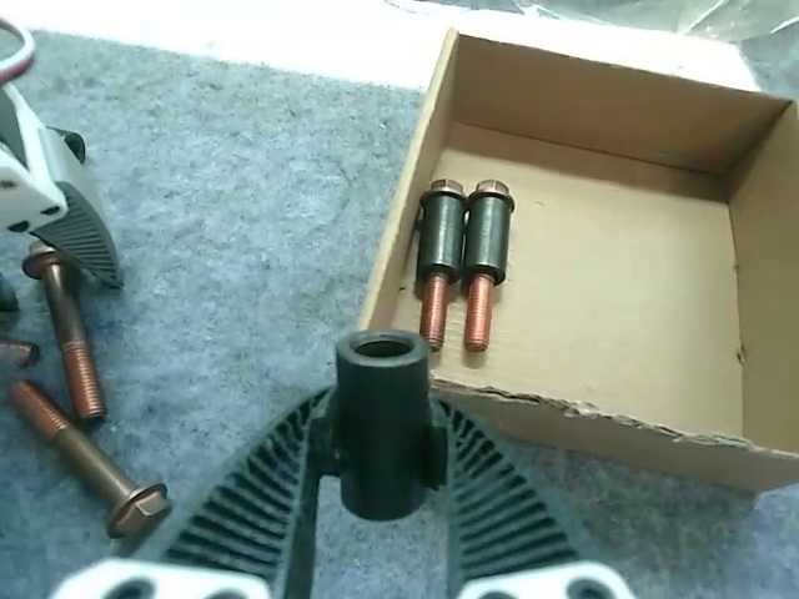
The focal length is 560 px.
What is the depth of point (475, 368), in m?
0.22
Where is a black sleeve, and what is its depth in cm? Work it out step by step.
Position in the image: (383, 376)
Endpoints: (385, 331), (385, 521)
Apparent size = 521 − 331 = 190 px
Real size ≈ 3.8 cm
Distance = focal length × real size / apparent size = 560 × 3.8 / 190 = 11.2 cm
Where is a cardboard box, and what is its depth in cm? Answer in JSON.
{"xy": [599, 431], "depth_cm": 17.6}
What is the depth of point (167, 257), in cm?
23.3
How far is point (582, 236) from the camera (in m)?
0.25
